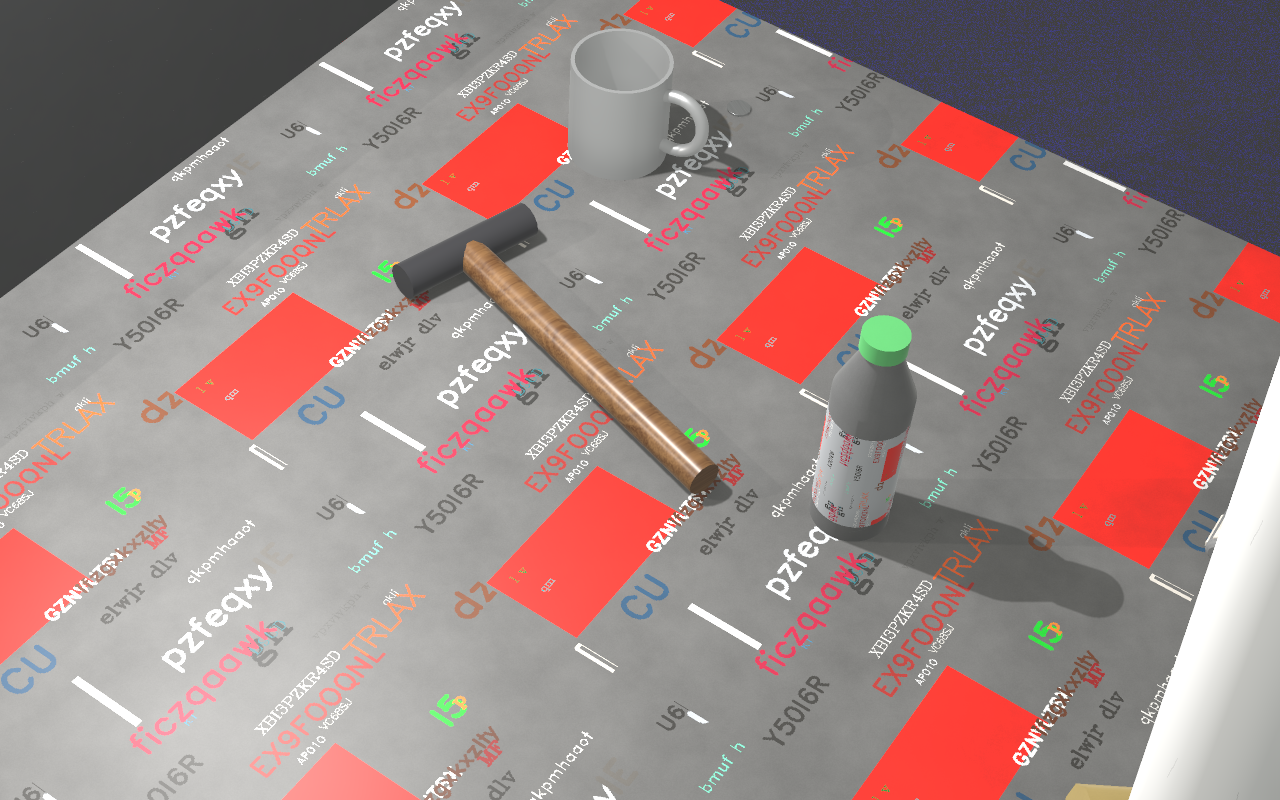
Q: From the camera, how far is the hammer @ x=553, y=334?
(A) 135 cm
(B) 535 cm
(C) 1064 cm
(D) 269 cm
A: (A) 135 cm
Q: Report the depth value at the coin @ x=738, y=108.
(A) 41 cm
(B) 302 cm
(C) 80 cm
(D) 156 cm
A: (D) 156 cm
Q: Estimate, in the real 3D scene, the distance from the coin @ x=738, y=108 to the hammer @ x=553, y=334.
(A) 16 cm
(B) 4 cm
(C) 8 cm
(D) 31 cm
A: (D) 31 cm
Q: how far between the mug @ x=625, y=119 and the bottle @ x=865, y=434
(A) 55 cm
(B) 81 cm
(C) 37 cm
A: (C) 37 cm
Q: Looking from the camera, how much further away is the spot at pixel x=713, y=261 than the bottle @ x=865, y=434?
(A) 44 cm
(B) 25 cm
A: (B) 25 cm
Q: Distance from the spot at pixel x=866, y=424 to the spot at pixel x=646, y=426?
(A) 30 cm
(B) 17 cm
(C) 51 cm
A: (B) 17 cm
